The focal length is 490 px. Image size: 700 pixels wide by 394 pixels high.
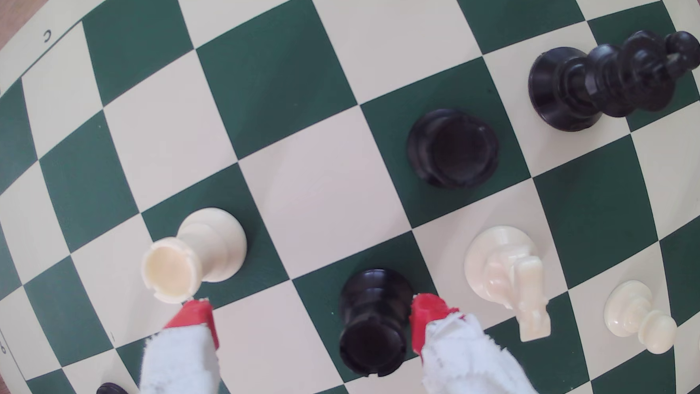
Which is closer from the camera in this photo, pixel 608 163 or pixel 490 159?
pixel 490 159

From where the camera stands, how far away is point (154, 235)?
0.140 metres

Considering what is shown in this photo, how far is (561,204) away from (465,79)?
1.78 inches

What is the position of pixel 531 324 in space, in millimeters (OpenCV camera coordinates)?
(39, 28, 97)

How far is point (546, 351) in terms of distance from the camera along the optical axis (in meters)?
0.135

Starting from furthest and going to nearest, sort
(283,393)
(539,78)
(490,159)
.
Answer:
1. (283,393)
2. (539,78)
3. (490,159)

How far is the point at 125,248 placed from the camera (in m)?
0.141

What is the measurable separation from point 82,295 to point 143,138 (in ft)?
0.203

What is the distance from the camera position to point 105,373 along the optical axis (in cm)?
14.8

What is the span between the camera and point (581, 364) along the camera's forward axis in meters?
0.135

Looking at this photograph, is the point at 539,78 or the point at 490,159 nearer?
the point at 490,159

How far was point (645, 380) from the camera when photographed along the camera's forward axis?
134 millimetres

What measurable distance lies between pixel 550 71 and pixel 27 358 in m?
0.225

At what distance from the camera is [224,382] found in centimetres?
14.4

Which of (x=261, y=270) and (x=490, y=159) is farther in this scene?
(x=261, y=270)

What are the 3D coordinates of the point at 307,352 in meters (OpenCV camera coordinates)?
(-0.013, 0.046, 0.140)

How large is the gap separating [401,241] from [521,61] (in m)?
0.062

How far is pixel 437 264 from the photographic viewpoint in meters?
0.134

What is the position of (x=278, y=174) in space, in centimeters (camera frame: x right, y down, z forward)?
(-2.0, -0.6, 13.4)

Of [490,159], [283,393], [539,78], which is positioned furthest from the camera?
[283,393]

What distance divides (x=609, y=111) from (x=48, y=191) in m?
0.173

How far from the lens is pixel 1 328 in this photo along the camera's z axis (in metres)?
0.152
